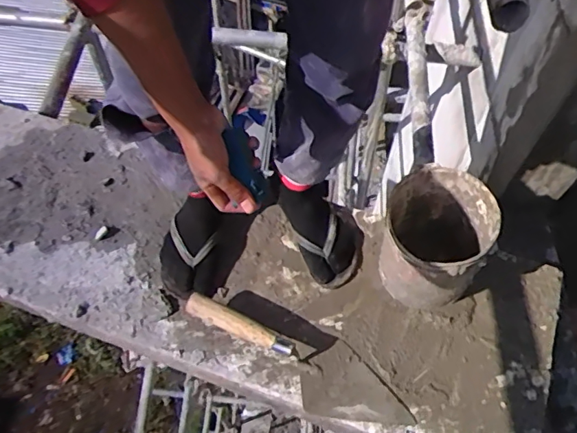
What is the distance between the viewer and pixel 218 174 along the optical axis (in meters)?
0.563

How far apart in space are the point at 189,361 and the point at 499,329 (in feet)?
1.781

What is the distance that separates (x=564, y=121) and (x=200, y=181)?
770 mm

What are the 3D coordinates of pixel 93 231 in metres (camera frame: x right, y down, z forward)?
(-0.388, 0.031, 0.993)

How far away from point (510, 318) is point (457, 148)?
2.568ft

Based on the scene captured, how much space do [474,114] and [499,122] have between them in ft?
0.712

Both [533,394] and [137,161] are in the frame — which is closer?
[533,394]

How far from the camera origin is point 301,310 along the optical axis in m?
0.906

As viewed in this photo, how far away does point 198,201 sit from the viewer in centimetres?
94.2

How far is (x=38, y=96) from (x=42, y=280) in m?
0.582

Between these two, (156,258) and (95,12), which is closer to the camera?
(95,12)

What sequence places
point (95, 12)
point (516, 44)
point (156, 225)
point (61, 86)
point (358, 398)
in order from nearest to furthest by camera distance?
point (95, 12) → point (358, 398) → point (156, 225) → point (516, 44) → point (61, 86)

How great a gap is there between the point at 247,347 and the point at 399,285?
28.5 cm

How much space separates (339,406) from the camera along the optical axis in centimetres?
80.0

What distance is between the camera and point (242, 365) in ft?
2.777

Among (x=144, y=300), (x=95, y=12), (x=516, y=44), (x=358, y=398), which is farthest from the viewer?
(x=516, y=44)

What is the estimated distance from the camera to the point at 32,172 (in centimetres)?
107.3

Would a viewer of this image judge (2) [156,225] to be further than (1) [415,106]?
No

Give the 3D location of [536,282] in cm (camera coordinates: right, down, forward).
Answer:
(46.0, 12.2, 92.5)

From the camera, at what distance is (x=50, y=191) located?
1056 mm

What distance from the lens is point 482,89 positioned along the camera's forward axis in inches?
54.82

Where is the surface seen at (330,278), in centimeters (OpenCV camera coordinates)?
(7.7, 11.5, 92.2)

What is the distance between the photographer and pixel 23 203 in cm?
103.0
